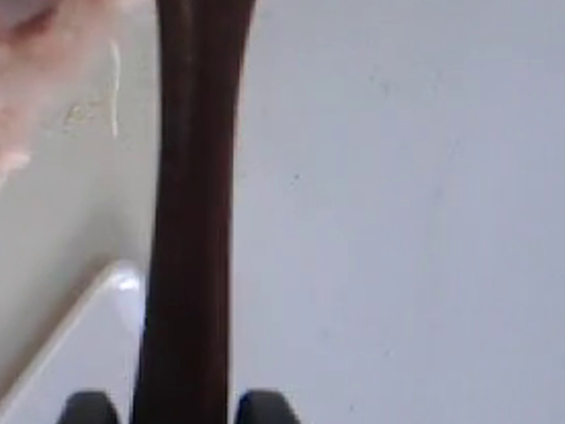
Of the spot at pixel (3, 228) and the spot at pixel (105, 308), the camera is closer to the spot at pixel (3, 228).
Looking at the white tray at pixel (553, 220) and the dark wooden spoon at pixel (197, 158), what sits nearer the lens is the dark wooden spoon.
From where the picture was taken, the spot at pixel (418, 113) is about 53.9 cm away.
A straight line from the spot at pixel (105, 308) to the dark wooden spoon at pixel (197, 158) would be 44.7 cm long.
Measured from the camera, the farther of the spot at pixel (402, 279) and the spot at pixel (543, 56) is the spot at pixel (402, 279).
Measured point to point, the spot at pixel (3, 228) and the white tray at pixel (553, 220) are 27.2 cm apart.
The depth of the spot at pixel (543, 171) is 51.8 cm.
